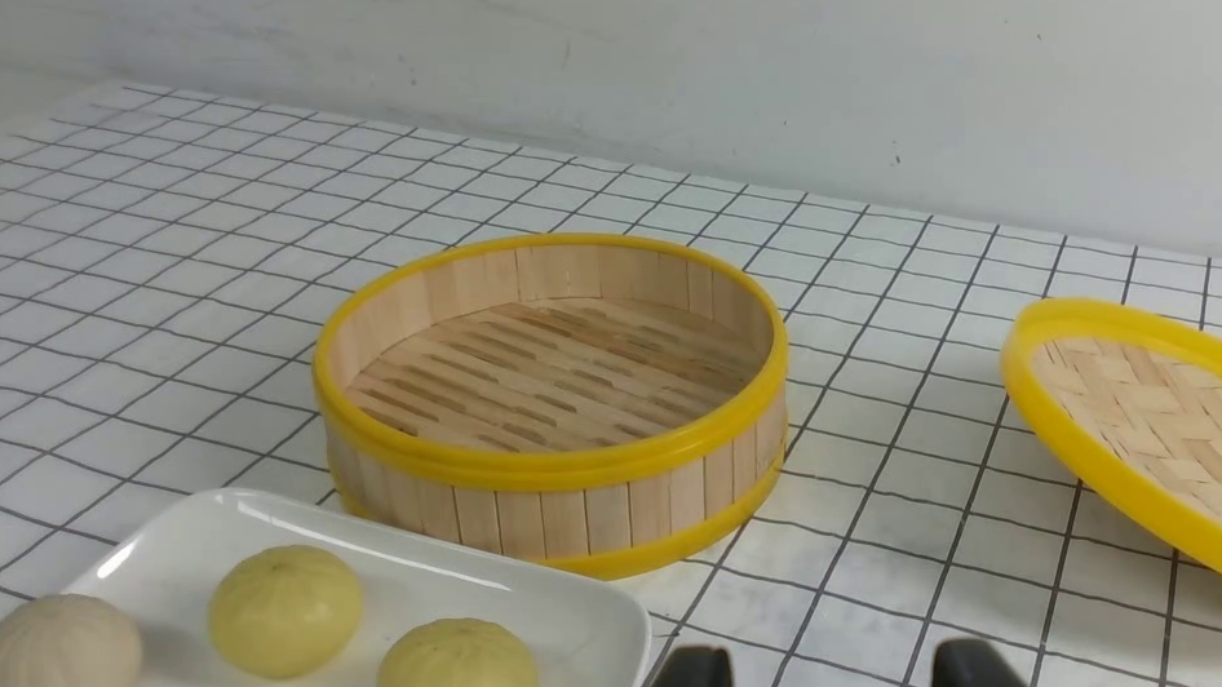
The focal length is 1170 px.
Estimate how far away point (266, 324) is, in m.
0.698
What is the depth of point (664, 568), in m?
0.520
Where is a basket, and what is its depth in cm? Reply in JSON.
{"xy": [548, 371], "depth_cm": 60.7}
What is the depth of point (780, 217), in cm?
84.3
